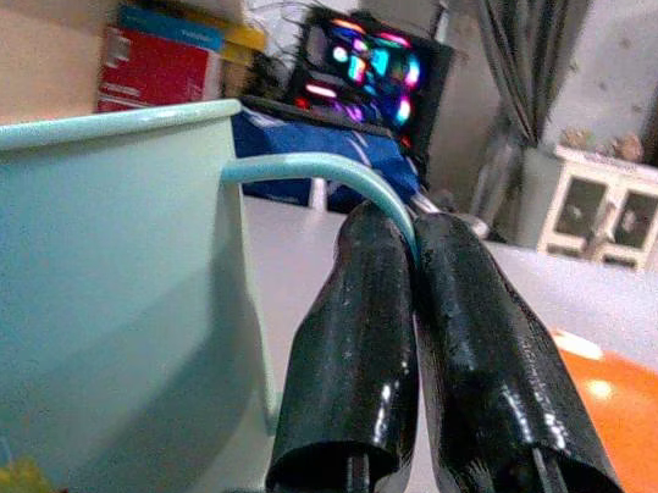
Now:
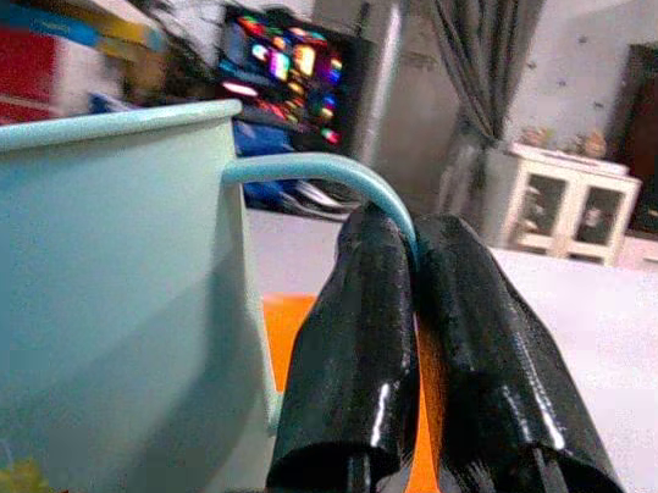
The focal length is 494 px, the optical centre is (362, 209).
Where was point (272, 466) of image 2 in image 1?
on the gripper
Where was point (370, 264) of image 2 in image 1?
on the gripper
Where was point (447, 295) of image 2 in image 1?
on the gripper
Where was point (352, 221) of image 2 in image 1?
on the gripper
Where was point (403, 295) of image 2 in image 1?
on the gripper
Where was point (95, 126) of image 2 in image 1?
on the gripper
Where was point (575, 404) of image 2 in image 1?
on the gripper
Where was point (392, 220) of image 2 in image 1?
on the gripper
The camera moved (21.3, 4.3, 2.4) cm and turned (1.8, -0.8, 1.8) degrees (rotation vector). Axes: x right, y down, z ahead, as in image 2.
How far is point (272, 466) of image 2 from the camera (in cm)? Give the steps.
Same point in image 1: it moves with the camera, so can't triangulate
Depth ≈ 6.1 cm
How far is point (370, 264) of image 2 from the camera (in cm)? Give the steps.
Same point in image 1: it moves with the camera, so can't triangulate
Depth ≈ 7.1 cm
